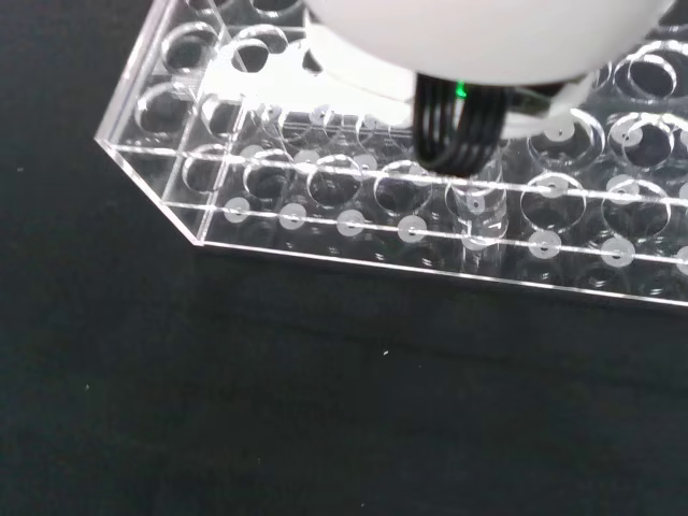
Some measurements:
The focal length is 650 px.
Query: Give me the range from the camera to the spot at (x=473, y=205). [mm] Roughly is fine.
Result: 241
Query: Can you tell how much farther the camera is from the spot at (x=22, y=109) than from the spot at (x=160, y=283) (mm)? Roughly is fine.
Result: 52
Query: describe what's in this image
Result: A white rounded device with a black ribbed part and a small green light sits over a clear plastic rack with rows of round holes, on a dark surface.
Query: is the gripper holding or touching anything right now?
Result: can't tell, the contact point isn't clear
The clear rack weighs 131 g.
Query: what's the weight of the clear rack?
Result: 131 g
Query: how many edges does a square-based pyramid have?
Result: A square-based pyramid has eight edges.
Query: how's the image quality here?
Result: a bit soft, with blown-out glare up top
